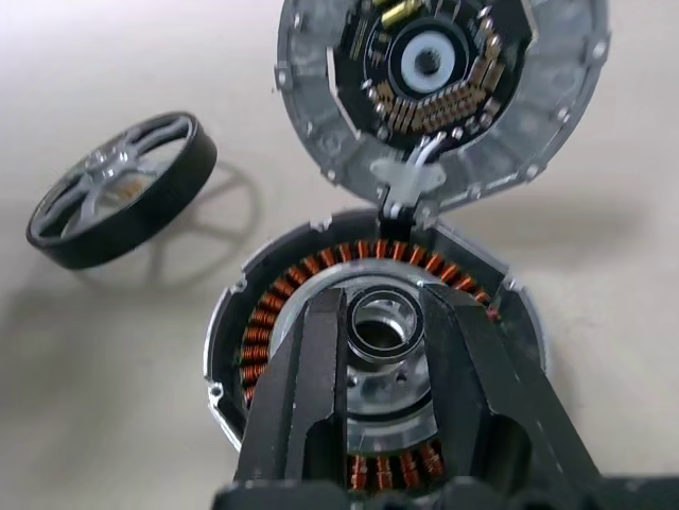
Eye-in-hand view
So which is further, point (x=436, y=176) or point (x=558, y=431)? -> point (x=436, y=176)
Camera-wise, point (x=662, y=455) or point (x=193, y=279), which is closer? -> point (x=662, y=455)
Out of point (x=573, y=47) and point (x=175, y=374), which one is the farther away? -> point (x=175, y=374)
distance point (x=573, y=47) and point (x=372, y=285)
Report lengths in m. -> 0.086 m
What's the distance to point (x=372, y=285) from the camera position? Report lengths in m. -> 0.131 m
Taking depth into account, what's the distance between point (x=193, y=279) and point (x=662, y=455)? Report lengths in m. -> 0.165 m
